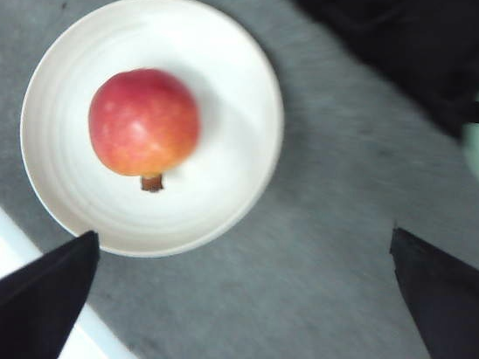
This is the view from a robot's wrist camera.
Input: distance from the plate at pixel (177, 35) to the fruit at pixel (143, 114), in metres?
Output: Roughly 0.101 m
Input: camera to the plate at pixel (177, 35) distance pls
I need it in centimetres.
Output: Roughly 32.9 cm
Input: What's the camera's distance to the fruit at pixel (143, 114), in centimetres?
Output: Roughly 25.8 cm
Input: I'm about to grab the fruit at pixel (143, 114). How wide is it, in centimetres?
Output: Roughly 7.4 cm
